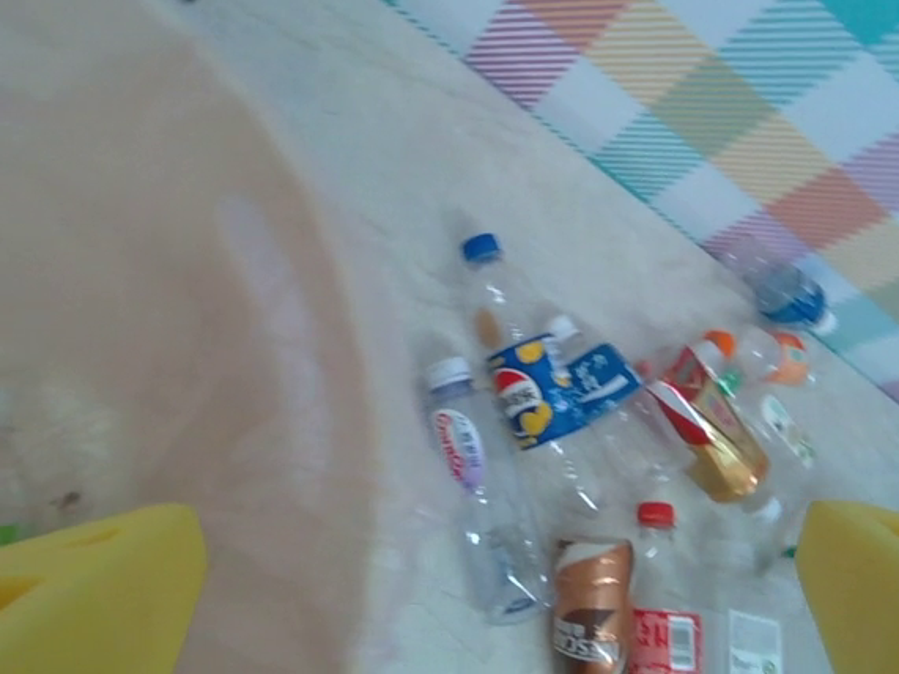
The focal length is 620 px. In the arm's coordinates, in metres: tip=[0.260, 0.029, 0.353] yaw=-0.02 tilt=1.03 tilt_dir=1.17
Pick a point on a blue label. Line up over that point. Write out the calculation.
Blue label: pixel (606, 378)
Spot straight below the gripper: (380, 556)
Offset right in the picture: about 0.273 m
Offset up in the picture: about 0.155 m
Picture right, in the arm's axes = (cos(yaw), sin(yaw)) = (cos(-0.02), sin(-0.02)) = (1.000, -0.020)
Picture up, in the arm's axes = (-sin(yaw), cos(yaw)) = (0.020, 1.000)
Move = offset right * picture right + offset up * picture up = 0.273 * (1.000, -0.020) + 0.155 * (0.020, 1.000) = (0.276, 0.150) m
Target = tip + move = (0.260, 0.029) + (0.276, 0.150) = (0.536, 0.179) m
Length of the move = sqrt(0.276^2 + 0.150^2) = 0.314 m
Lined up to begin with (within 0.02 m)? 0.314 >= 0.02, so no
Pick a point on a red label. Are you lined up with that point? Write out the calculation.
Red label: pixel (669, 636)
Spot straight below the gripper: (380, 556)
Offset right in the picture: about 0.319 m
Offset up in the picture: about -0.030 m
Picture right, in the arm's axes = (cos(yaw), sin(yaw)) = (cos(-0.02), sin(-0.02)) = (1.000, -0.020)
Picture up, in the arm's axes = (-sin(yaw), cos(yaw)) = (0.020, 1.000)
Move = offset right * picture right + offset up * picture up = 0.319 * (1.000, -0.020) + (-0.030) * (0.020, 1.000) = (0.318, -0.036) m
Target = tip + move = (0.260, 0.029) + (0.318, -0.036) = (0.578, -0.007) m
Length of the move = sqrt(0.318^2 + (-0.036)^2) = 0.320 m
Lined up (within 0.02 m)? 0.320 >= 0.02, so no
